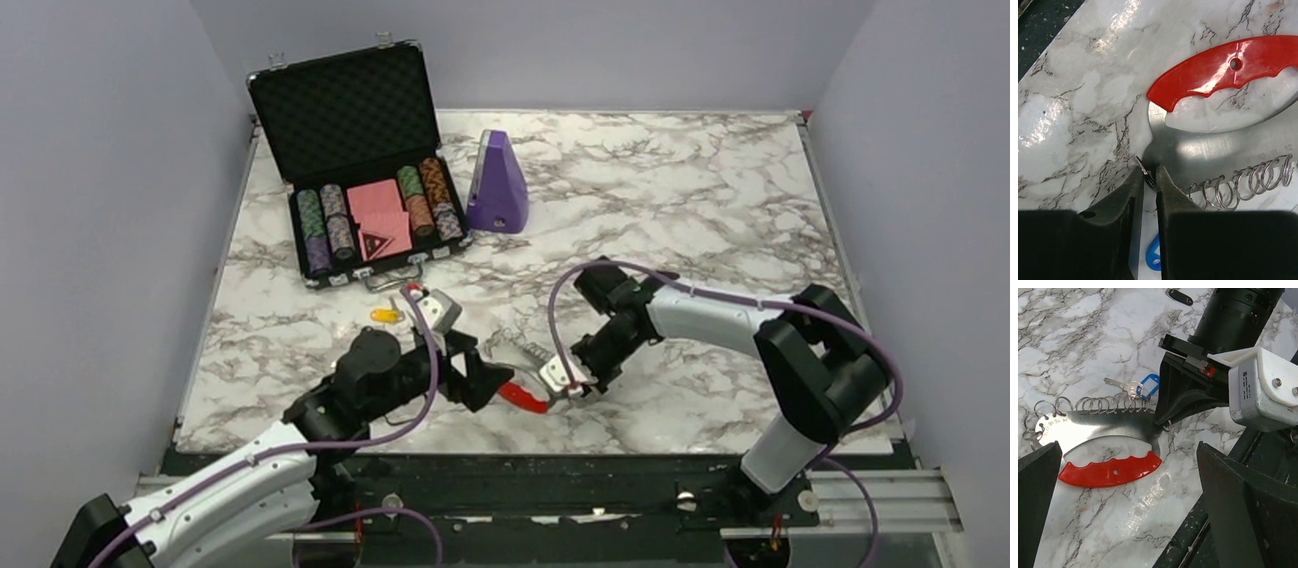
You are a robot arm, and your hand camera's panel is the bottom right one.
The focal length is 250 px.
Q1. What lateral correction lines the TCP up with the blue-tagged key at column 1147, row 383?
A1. right 1.8 centimeters

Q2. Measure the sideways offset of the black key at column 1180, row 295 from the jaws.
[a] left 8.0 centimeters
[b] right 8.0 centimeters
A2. [b]

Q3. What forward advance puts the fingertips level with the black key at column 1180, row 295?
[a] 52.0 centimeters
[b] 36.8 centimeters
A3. [b]

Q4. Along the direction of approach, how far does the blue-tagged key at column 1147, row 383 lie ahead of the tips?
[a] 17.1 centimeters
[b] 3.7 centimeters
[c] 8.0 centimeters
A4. [a]

